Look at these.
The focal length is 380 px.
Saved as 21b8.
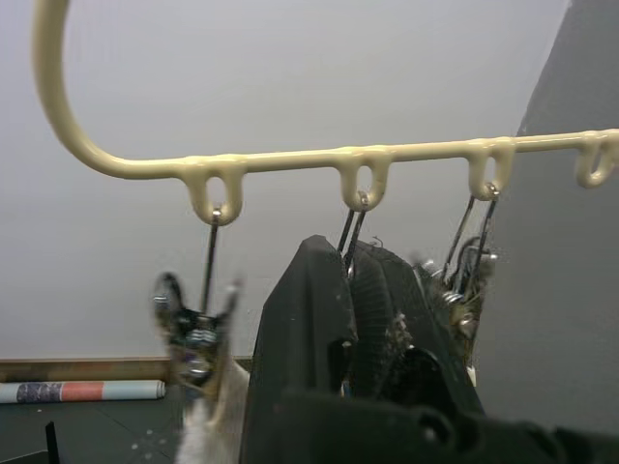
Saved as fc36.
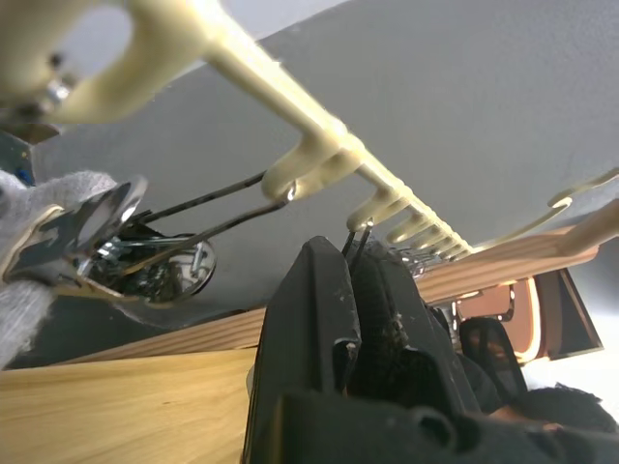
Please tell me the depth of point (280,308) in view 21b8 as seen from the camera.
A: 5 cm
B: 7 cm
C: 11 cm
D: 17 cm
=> B
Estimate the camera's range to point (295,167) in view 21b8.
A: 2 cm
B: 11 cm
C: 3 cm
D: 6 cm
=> B
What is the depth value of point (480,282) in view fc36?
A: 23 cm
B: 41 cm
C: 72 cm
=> B
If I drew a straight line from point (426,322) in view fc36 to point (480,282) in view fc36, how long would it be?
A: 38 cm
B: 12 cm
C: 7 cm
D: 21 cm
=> A
